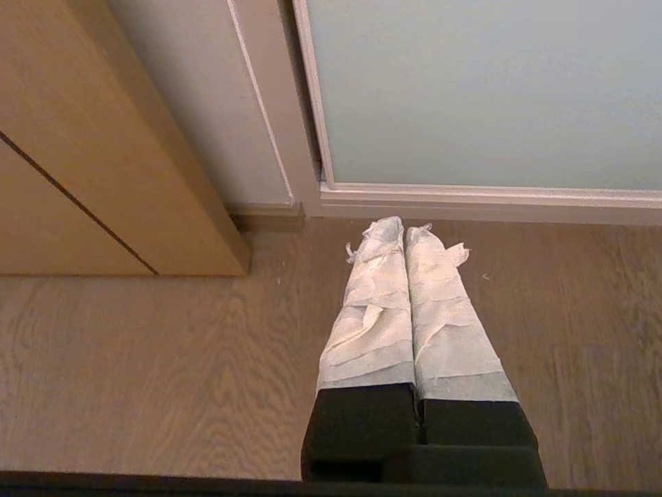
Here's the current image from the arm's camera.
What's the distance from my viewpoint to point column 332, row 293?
Approximately 75.2 cm
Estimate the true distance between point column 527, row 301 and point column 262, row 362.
Approximately 44.1 cm
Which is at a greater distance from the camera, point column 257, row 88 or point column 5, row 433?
Point column 5, row 433
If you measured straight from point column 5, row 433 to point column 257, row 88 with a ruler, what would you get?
Approximately 65.0 cm
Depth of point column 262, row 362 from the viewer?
Approximately 71.3 cm
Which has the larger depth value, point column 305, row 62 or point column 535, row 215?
Point column 535, row 215
